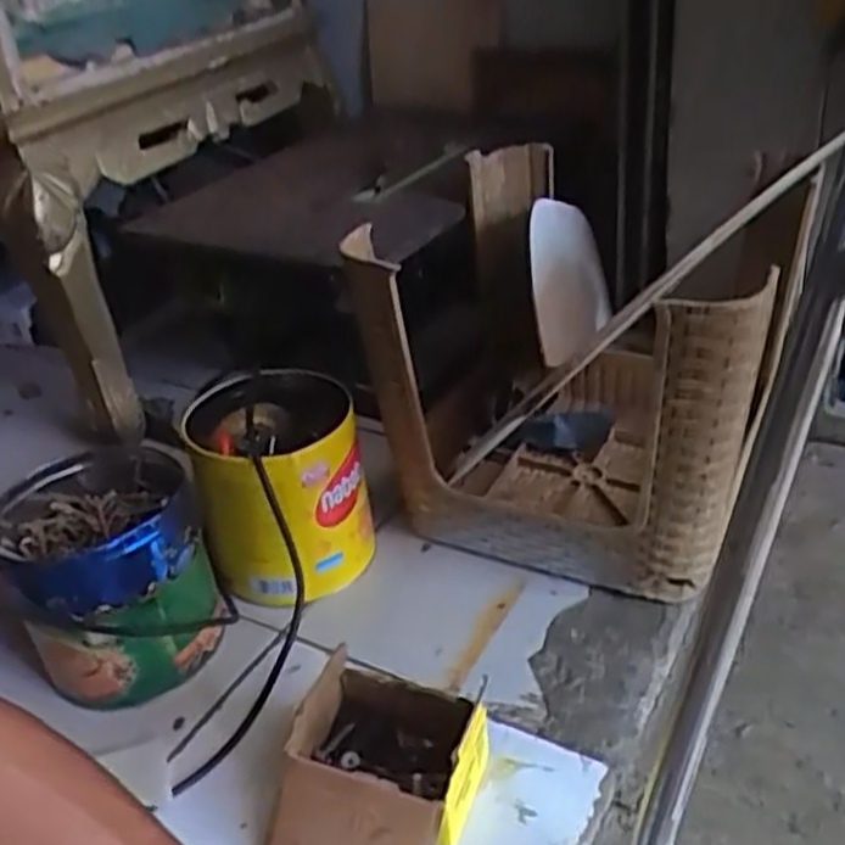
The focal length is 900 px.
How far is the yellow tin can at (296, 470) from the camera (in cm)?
80.6
